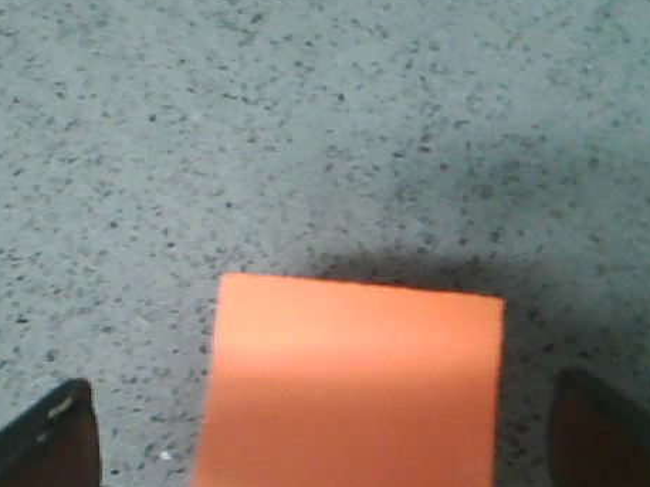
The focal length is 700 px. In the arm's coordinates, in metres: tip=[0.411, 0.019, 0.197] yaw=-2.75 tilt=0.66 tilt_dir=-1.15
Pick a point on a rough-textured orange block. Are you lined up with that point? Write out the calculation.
Rough-textured orange block: at (344, 469)
Where the gripper would land if it went straight down: (342, 432)
Gap right in the picture ~ -0.001 m
Gap up in the picture ~ -0.007 m
Picture right, in the arm's axes = (cos(yaw), sin(yaw)) = (cos(-2.75), sin(-2.75)) = (-0.924, -0.382)
Picture up, in the arm's axes = (-sin(yaw), cos(yaw)) = (0.382, -0.924)
Move = gap right * picture right + gap up * picture up = -0.001 * (-0.924, -0.382) + (-0.007) * (0.382, -0.924) = (-0.002, 0.007) m
Target = tip + move = (0.411, 0.019) + (-0.002, 0.007) = (0.409, 0.026) m
Distance to move = sqrt((-0.002)**2 + 0.007**2) = 0.007 m
Lined up (within 0.02 m)? 0.007 < 0.02, so yes
